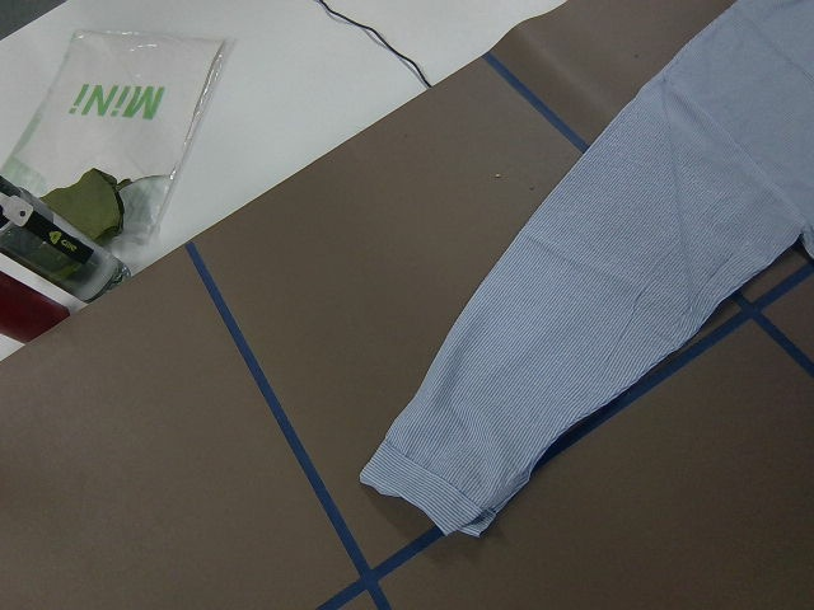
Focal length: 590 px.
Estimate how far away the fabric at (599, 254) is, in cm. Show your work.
True size ≈ 18.9 cm
Edge pixels: (546, 199), (685, 342)
Size in the image = √((685 - 546)² + (342 - 199)²) = 199 px
Depth = focal length × true size / size in the image = 590 × 18.9 / 199 = 56.0 cm
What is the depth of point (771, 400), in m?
0.487
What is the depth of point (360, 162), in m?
0.654
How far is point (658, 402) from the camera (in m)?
0.502
